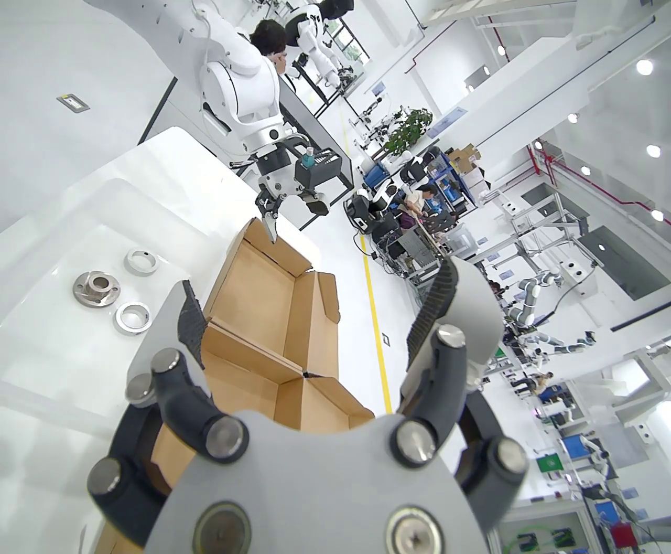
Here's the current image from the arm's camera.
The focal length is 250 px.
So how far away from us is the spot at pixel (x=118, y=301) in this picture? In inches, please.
14.5 in

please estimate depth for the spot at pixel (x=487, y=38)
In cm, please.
557.0 cm

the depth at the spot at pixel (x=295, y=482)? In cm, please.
5.1 cm

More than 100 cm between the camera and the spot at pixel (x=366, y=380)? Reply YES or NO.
YES

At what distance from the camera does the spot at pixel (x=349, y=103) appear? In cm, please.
635.5 cm

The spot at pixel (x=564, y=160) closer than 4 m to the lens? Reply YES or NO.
NO

